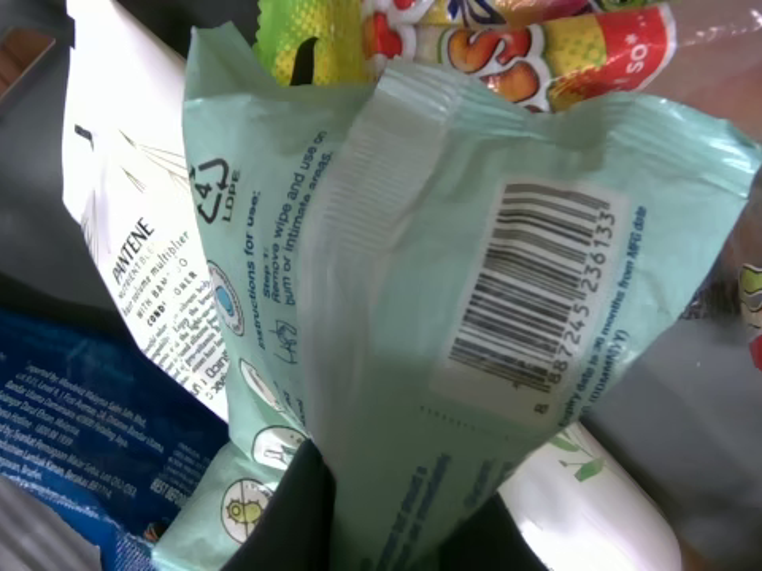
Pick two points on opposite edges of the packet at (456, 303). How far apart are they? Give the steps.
Real size ≈ 4.5 cm
Opposite edges: (306, 218), (605, 388)
Apparent size = sqrt((605 - 306)^2 + (388 - 218)^2) = 344 px
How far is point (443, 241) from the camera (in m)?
0.063
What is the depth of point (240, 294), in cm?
8.4
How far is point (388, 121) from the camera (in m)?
0.071
